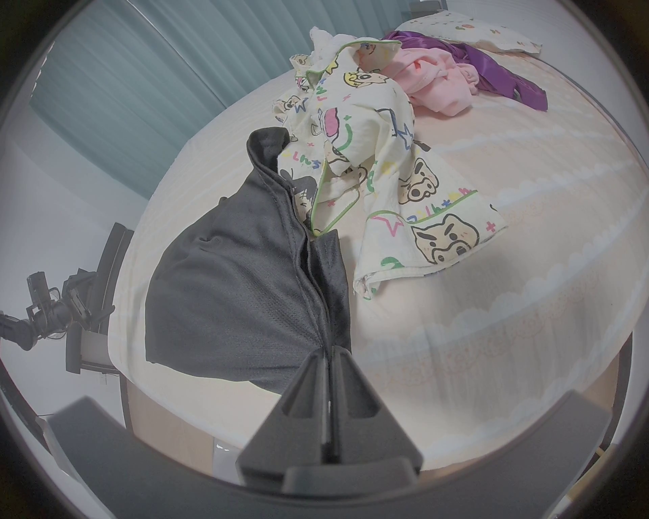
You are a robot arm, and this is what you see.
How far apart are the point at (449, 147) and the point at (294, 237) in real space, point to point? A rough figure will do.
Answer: The straight-line distance between the point at (449, 147) and the point at (294, 237) is 18 centimeters.
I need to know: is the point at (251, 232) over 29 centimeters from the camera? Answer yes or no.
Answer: No.
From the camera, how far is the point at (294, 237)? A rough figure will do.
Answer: From the viewpoint of this photo, the point at (294, 237) is 13 centimeters away.
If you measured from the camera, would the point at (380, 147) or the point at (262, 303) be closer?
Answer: Of the point at (380, 147) and the point at (262, 303), the shallower in depth is the point at (380, 147).
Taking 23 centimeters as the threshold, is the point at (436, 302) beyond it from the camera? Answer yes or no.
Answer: No.
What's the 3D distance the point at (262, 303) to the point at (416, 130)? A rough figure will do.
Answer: The point at (262, 303) and the point at (416, 130) are 24 centimeters apart.
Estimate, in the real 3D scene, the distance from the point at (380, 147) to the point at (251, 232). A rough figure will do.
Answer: From the point at (380, 147) to the point at (251, 232) it is 13 centimeters.
